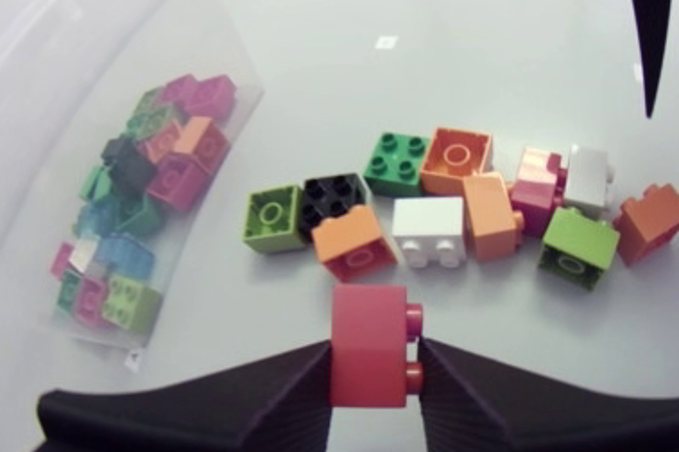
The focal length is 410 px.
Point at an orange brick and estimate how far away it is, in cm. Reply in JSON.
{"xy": [493, 219], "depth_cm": 17.2}
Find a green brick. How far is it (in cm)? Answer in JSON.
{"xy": [581, 241], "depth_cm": 15.7}
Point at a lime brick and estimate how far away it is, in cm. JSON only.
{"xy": [271, 235], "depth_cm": 21.3}
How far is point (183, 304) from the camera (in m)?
0.238
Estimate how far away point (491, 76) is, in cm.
25.0
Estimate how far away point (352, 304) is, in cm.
10.0
